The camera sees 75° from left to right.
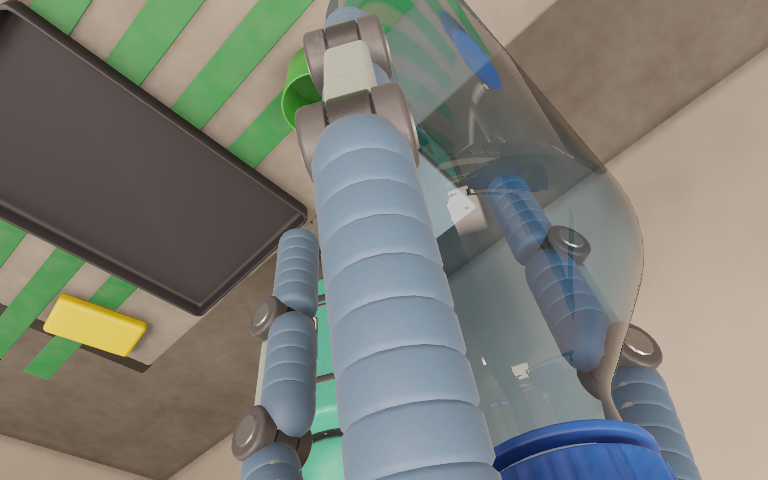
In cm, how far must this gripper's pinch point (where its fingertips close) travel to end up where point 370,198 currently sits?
11.2

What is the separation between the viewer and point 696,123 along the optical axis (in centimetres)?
153.3

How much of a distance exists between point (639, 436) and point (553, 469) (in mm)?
16

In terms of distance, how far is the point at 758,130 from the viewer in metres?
1.378

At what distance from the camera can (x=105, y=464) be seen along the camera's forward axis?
2.570 metres

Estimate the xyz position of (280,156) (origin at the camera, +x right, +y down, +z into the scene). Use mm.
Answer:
(-143, -115, 694)

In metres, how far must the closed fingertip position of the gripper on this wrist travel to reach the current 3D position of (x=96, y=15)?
0.552

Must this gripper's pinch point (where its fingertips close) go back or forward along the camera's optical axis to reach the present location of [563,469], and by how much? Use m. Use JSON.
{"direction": "back", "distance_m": 0.108}

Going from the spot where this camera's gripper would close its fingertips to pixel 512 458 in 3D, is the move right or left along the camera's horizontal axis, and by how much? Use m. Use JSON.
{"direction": "right", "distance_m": 0.017}

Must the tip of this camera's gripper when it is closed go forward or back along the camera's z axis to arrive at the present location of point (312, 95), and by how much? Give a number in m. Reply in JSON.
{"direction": "forward", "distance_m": 0.459}

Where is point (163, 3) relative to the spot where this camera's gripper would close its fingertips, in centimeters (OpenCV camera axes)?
(-24.6, -24.2, 38.2)

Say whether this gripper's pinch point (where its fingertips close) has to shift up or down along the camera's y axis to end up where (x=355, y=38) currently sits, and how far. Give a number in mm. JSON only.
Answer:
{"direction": "up", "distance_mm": 24}

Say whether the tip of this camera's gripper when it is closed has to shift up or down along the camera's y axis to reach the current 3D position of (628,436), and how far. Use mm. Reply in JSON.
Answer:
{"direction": "down", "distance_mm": 49}

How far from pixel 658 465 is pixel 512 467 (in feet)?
0.066

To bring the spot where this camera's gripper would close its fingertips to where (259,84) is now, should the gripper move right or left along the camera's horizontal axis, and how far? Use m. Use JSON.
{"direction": "left", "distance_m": 0.157}

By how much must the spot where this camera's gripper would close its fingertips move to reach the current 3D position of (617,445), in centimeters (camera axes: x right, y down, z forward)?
(3.0, 4.8, -10.6)

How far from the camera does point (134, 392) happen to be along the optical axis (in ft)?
7.301

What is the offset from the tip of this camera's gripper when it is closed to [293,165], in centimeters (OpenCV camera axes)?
(-12.9, -8.4, 53.0)

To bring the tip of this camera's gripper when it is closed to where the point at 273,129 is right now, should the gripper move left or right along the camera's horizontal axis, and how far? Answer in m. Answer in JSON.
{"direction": "left", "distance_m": 0.148}
